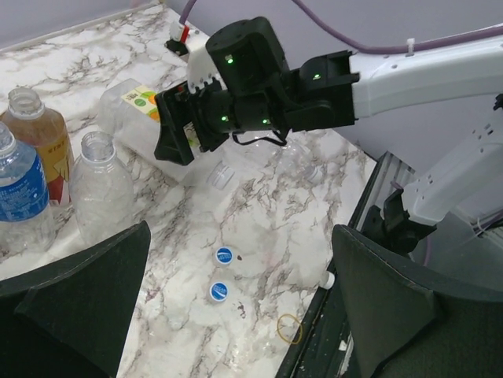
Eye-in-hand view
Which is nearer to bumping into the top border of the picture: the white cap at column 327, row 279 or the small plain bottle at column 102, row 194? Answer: The small plain bottle
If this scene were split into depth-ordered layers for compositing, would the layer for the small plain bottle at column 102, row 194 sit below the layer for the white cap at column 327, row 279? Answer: No
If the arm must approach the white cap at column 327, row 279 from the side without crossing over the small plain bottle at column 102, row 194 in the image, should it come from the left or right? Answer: Right
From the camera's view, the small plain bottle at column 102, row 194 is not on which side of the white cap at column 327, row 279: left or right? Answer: Right
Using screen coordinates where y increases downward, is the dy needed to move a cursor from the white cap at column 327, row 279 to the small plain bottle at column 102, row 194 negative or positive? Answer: Negative
